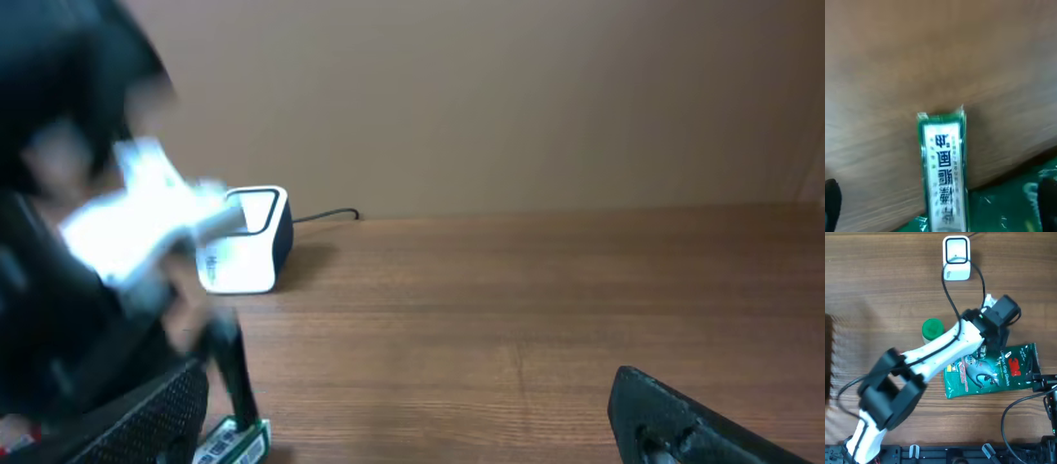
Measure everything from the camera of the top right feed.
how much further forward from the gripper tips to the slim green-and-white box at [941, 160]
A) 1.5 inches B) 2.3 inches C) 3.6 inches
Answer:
A
